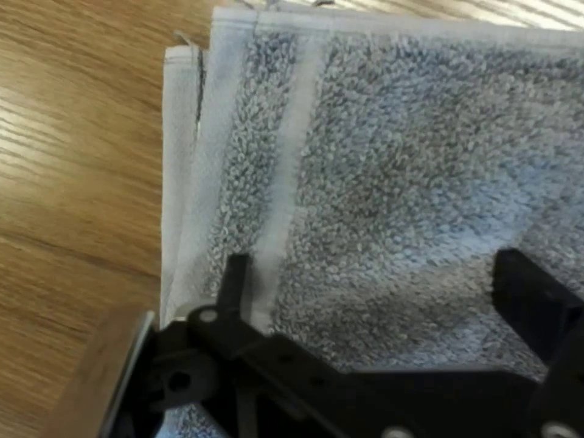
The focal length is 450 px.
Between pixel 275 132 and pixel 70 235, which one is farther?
pixel 70 235

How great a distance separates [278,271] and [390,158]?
0.058m

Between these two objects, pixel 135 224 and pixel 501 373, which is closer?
pixel 501 373

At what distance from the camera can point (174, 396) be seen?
4.46 inches

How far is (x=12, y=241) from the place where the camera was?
0.645 ft

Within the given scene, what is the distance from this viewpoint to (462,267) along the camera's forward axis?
0.534 feet

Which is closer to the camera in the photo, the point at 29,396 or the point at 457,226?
the point at 457,226

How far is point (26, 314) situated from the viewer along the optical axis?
0.203 meters

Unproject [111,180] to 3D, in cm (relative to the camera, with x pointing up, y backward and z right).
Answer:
(1.6, -18.6, -7.4)

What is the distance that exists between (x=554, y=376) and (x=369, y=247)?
0.086 m

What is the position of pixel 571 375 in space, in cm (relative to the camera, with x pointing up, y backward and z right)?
(-3.0, -8.3, 5.3)

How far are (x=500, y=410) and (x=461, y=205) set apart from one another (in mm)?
89

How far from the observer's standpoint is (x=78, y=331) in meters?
0.200

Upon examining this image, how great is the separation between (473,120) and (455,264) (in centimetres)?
5.2

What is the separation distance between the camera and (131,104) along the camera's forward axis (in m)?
0.179

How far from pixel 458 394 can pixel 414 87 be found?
10.3 cm

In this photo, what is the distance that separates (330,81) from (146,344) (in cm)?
10.1

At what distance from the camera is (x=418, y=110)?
0.154 metres

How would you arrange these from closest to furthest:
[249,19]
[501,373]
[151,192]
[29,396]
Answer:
[501,373], [249,19], [151,192], [29,396]

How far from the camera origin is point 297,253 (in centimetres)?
16.5

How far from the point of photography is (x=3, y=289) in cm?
20.2

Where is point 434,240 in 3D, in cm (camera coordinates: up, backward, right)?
(-0.8, -16.2, 5.2)

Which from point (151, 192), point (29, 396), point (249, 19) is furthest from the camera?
point (29, 396)
